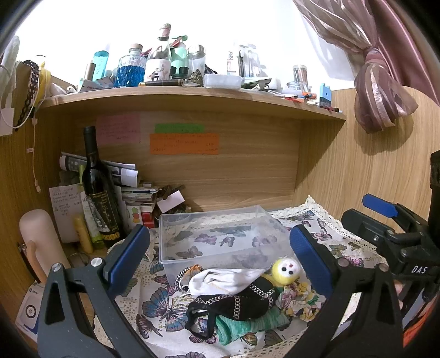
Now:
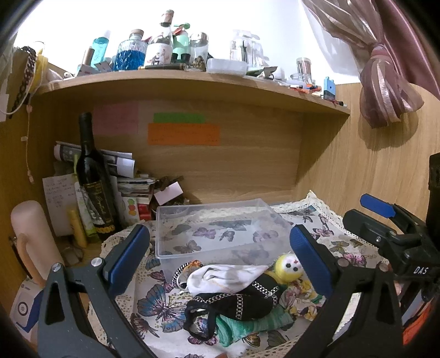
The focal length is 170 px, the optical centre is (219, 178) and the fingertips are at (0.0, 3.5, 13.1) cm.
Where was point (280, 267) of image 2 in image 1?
[277, 271]
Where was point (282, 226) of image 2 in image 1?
[281, 231]
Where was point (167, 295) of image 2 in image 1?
[170, 298]
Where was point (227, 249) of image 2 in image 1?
[227, 254]
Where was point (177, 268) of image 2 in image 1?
[179, 273]
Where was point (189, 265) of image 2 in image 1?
[190, 269]
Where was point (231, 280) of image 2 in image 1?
[230, 283]
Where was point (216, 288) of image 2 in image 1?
[216, 290]
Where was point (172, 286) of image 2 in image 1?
[174, 289]
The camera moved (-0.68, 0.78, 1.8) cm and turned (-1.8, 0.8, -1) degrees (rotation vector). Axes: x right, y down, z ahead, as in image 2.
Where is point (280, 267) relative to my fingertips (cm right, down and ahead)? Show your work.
Same point in image 1: (277, 271)
Lens distortion: too large to triangulate
Depth ≈ 22.4 cm
Right of the camera ≈ 9.5 cm
Down from the camera ≈ 13.9 cm
Offset = (right, down, depth) − fingertips = (9.5, 13.9, 22.4) − (0.0, 3.5, 13.1) = (9.5, 10.4, 9.3) cm
Between the fingers? no
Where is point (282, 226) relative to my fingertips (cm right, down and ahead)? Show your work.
Same point in image 1: (281, 231)
Lens distortion: small
Corrected for the turn = (281, 231) rotated by (1.8, -0.8, 1) degrees = (277, 226)
Disparity in x = 277 − 282 = -5 px, too small to triangulate
Depth ≈ 32.9 cm
Right of the camera ≈ 13.2 cm
Down from the camera ≈ 10.2 cm
Offset = (right, down, depth) − fingertips = (13.2, 10.2, 32.9) − (0.0, 3.5, 13.1) = (13.2, 6.7, 19.8) cm
Between the fingers? no
